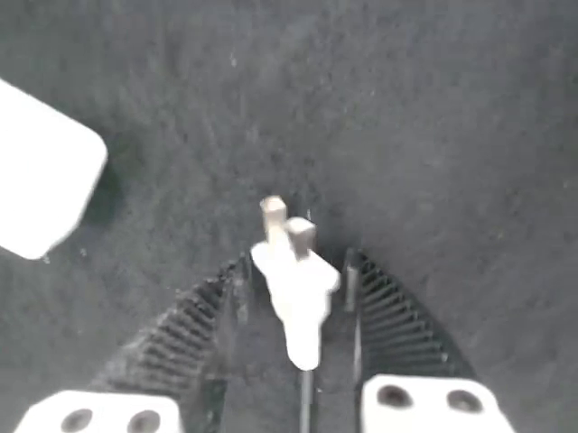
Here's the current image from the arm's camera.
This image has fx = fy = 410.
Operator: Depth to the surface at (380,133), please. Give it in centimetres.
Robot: about 10.6 centimetres
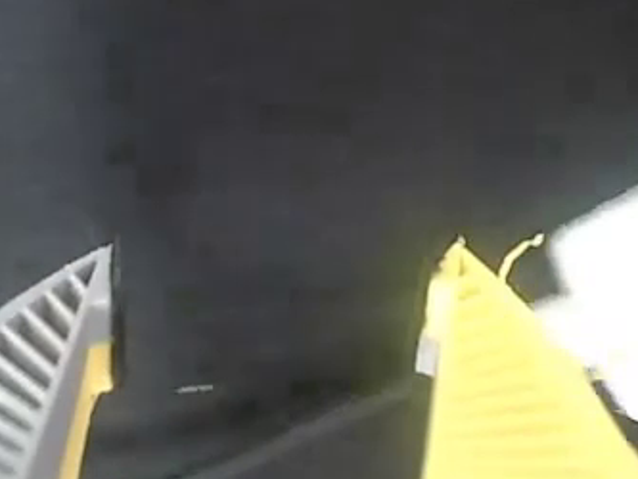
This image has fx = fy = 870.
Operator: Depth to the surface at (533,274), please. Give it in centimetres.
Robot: about 14.5 centimetres
